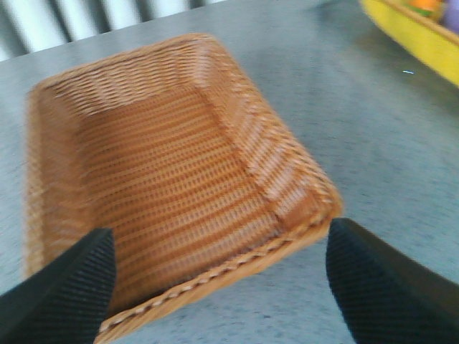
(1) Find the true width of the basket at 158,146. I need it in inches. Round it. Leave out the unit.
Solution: 10
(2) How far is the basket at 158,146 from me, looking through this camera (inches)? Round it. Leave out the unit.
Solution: 16
